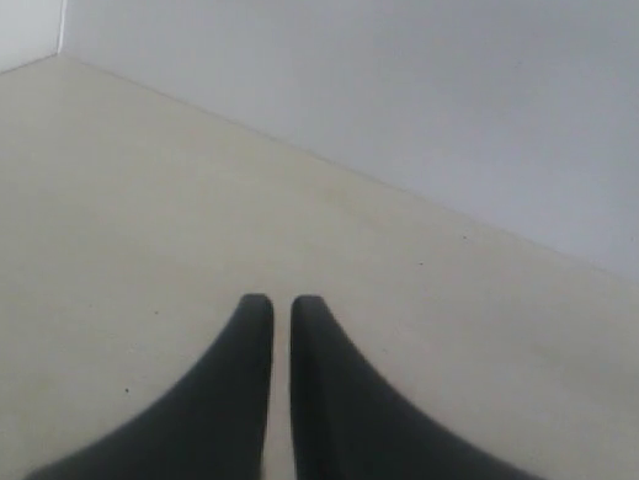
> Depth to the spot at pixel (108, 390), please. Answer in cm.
35.9 centimeters.
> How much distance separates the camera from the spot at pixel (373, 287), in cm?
52.9 centimeters.
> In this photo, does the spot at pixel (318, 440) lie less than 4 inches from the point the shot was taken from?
Yes.
